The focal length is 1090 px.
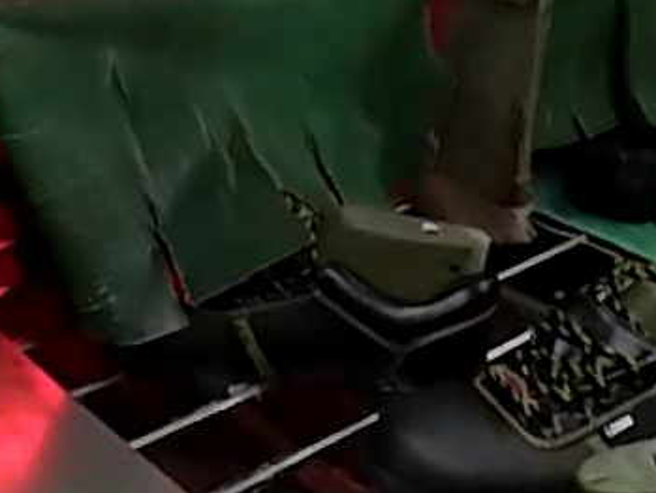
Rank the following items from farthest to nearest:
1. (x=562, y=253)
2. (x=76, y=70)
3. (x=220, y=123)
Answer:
(x=562, y=253)
(x=220, y=123)
(x=76, y=70)

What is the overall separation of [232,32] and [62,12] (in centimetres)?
13.3

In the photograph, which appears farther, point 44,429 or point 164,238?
point 164,238

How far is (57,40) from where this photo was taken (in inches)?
25.94

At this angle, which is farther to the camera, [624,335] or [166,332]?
[166,332]

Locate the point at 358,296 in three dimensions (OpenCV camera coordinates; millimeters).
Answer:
(19, 32, 702)

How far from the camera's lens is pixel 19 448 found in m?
0.620

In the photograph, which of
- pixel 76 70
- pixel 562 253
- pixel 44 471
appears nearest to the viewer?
pixel 44 471

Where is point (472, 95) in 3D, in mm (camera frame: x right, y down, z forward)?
(115, -120, 859)

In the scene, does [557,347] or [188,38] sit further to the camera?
[188,38]

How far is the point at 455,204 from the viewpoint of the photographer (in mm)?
892

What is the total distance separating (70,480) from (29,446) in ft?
0.122

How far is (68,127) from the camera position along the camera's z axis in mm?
662

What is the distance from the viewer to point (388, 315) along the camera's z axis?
0.708 m

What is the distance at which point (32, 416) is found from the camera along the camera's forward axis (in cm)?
63.8

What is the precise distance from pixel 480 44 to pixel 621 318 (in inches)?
11.68

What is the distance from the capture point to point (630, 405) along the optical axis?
0.628 meters

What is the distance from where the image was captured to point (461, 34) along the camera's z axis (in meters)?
0.847

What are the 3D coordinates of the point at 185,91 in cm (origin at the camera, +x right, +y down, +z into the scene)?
(-10.0, -10.9, 75.7)

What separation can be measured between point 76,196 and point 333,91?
232 mm

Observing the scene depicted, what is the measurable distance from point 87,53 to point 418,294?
0.853ft

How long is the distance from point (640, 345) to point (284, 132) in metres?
0.318

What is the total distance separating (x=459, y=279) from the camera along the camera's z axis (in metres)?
0.706
